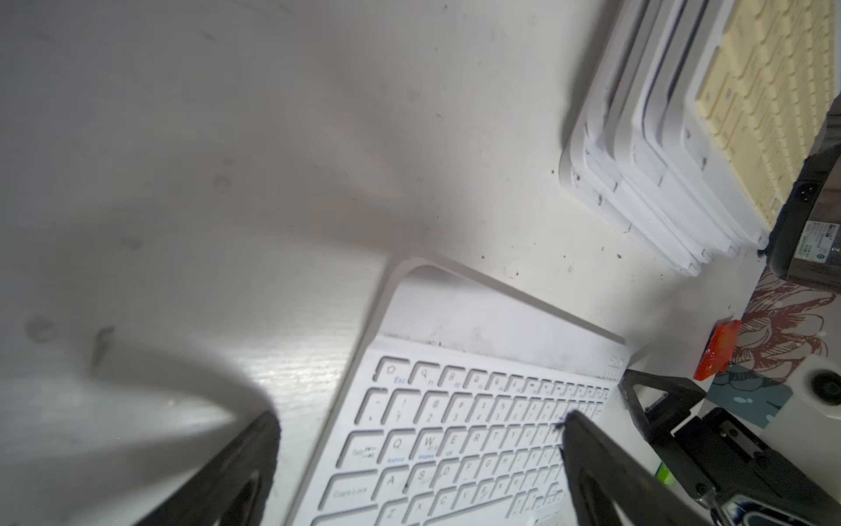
[request] What lateral correction lines the TCP up with the yellow-keyed keypad at [763, 101] in cm? A rough figure will do. Number only. Count right as positive.
[reply] 17
[request] Please estimate how far the yellow-keyed keypad at [763, 101] lies ahead of the gripper tips along its pointing axis. Answer in cm. A rough figure will do. Number only.
[reply] 10
